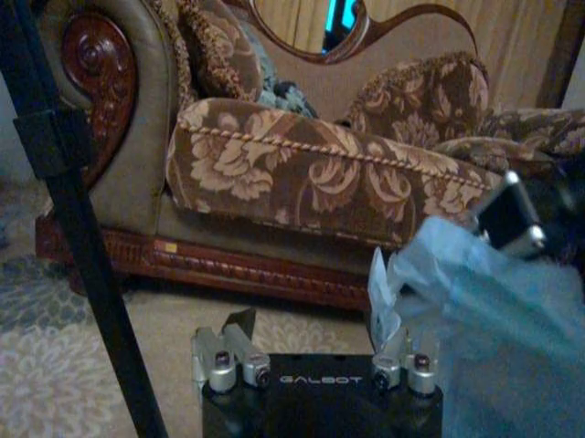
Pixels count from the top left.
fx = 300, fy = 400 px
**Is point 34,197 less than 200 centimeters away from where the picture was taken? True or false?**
true

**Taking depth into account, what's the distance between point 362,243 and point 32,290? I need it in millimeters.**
Straight line: 858 millimeters.

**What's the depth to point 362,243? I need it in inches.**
Looks like 31.2 inches.

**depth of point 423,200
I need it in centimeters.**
80.8 centimeters or so.

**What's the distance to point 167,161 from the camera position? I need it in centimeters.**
Estimated at 69.5 centimeters.

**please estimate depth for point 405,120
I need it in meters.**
Its depth is about 1.408 meters.

